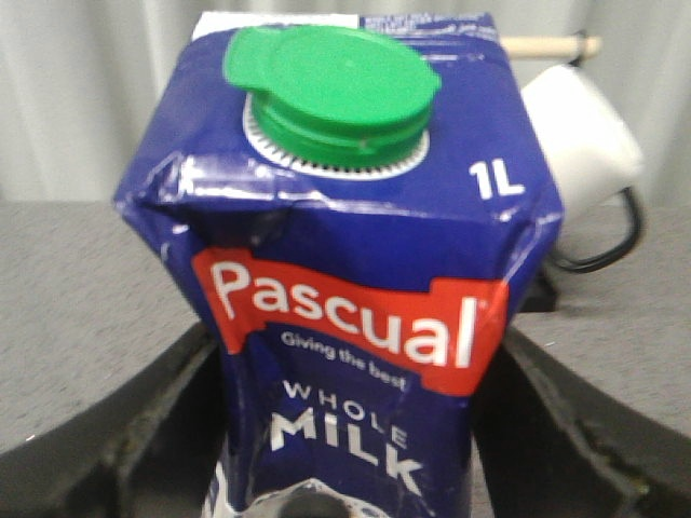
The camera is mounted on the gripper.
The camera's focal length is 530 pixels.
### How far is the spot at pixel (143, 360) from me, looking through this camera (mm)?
Approx. 340 millimetres.

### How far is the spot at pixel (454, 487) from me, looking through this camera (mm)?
Approx. 104 millimetres.

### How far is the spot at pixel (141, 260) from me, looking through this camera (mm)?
Approx. 435 millimetres.

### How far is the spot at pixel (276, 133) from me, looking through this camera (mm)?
Approx. 74 millimetres.

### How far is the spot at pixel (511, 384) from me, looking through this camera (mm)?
Approx. 93 millimetres.

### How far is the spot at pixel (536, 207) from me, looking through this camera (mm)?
Approx. 72 millimetres.

